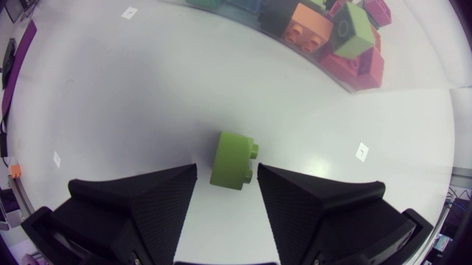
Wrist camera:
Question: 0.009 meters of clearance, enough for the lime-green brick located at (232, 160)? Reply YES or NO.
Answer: NO

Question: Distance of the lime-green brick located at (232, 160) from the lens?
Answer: About 9.4 centimeters from the camera.

